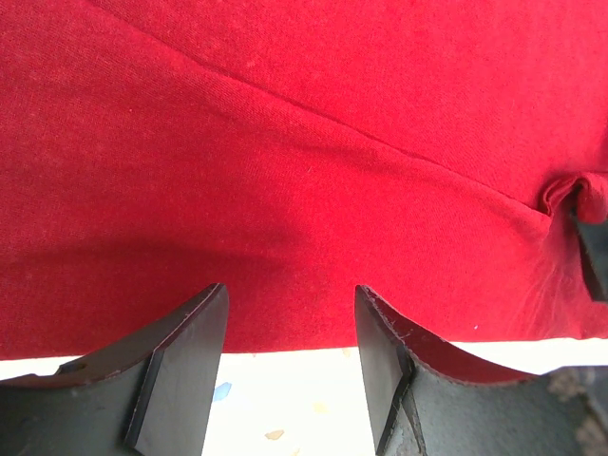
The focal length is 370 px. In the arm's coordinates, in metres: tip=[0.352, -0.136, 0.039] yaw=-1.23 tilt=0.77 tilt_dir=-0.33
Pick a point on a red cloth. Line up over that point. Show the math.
Red cloth: at (292, 152)
Going straight down, the gripper lands at: (260, 270)
Error right in the image ≈ 0.017 m
Error up in the image ≈ 0.053 m
Image right, in the arm's axes = (cos(yaw), sin(yaw)) = (cos(-1.23), sin(-1.23)) = (0.334, -0.942)
Image up, in the arm's axes = (-sin(yaw), cos(yaw)) = (0.942, 0.334)
Move = error right * image right + error up * image up = 0.017 * (0.334, -0.942) + 0.053 * (0.942, 0.334) = (0.056, 0.002) m
New position = tip + move = (0.352, -0.136) + (0.056, 0.002) = (0.408, -0.134) m
Distance to move = sqrt(0.056^2 + 0.002^2) = 0.056 m
Lined up to begin with (within 0.02 m)? 0.056 >= 0.02, so no
